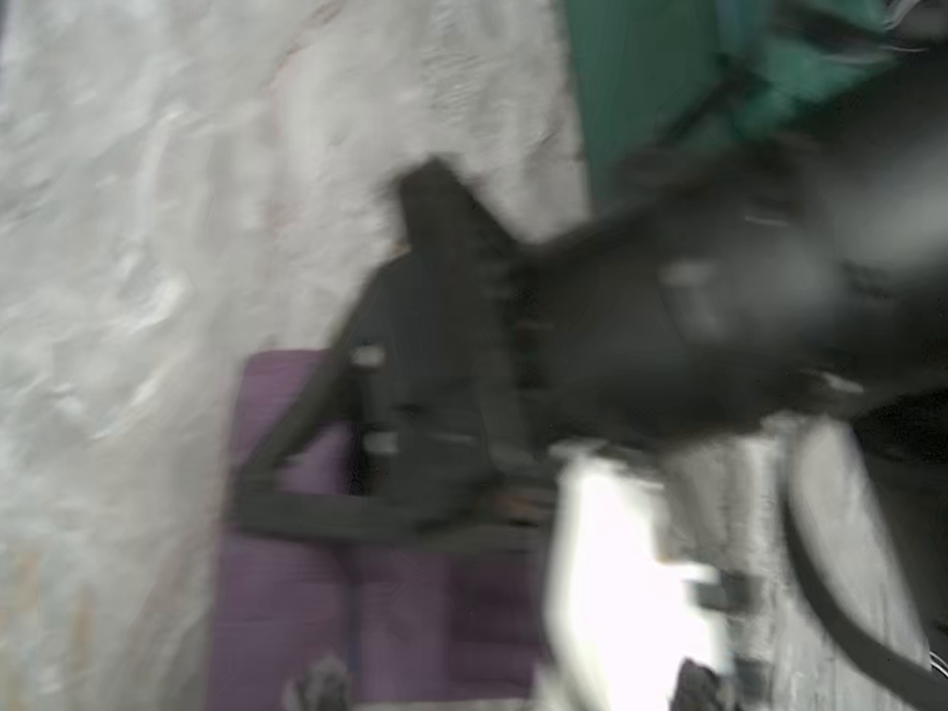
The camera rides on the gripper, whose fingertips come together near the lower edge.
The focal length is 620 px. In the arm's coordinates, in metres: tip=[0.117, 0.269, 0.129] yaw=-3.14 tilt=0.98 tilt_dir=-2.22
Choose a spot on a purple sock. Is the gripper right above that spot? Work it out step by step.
Purple sock: at (286, 611)
Where the gripper would land: (234, 627)
Offset right in the picture ~ 0.012 m
Offset up in the picture ~ 0.004 m
Picture right, in the arm's axes = (cos(yaw), sin(yaw)) = (cos(-3.14), sin(-3.14)) = (-1.000, -0.002)
Picture up, in the arm's axes = (-sin(yaw), cos(yaw)) = (0.002, -1.000)
Move = offset right * picture right + offset up * picture up = 0.012 * (-1.000, -0.002) + 0.004 * (0.002, -1.000) = (-0.012, -0.004) m
New position = tip + move = (0.117, 0.269) + (-0.012, -0.004) = (0.105, 0.265) m
Distance to move = sqrt((-0.012)**2 + (-0.004)**2) = 0.013 m
Lined up (within 0.02 m)? 0.013 < 0.02, so yes
